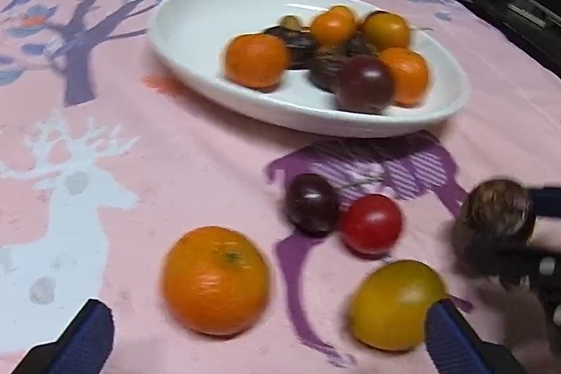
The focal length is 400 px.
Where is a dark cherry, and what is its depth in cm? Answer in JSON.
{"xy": [311, 204], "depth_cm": 18.0}
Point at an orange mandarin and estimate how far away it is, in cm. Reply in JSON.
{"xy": [217, 279], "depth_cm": 13.5}
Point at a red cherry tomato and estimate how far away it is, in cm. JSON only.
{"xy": [372, 224], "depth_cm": 17.5}
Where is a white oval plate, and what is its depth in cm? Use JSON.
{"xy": [196, 29], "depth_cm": 30.7}
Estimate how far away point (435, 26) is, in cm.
43.4
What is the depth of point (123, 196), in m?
0.189
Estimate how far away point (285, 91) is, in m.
0.264
